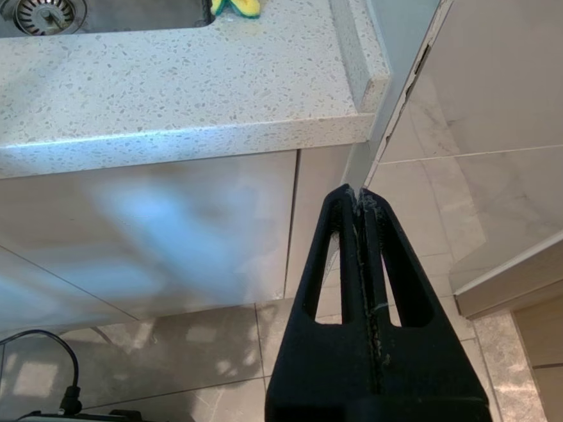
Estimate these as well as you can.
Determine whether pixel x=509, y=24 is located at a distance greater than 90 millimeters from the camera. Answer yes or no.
Yes

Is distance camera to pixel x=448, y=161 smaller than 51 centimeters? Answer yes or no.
Yes

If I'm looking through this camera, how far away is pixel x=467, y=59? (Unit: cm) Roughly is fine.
That's 24 centimeters.

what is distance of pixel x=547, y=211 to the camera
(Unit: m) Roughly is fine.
Looks like 0.52 meters.

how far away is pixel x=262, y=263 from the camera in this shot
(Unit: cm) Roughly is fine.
Its depth is about 71 centimeters.

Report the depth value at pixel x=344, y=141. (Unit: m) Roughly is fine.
Somewhere near 0.34 meters.

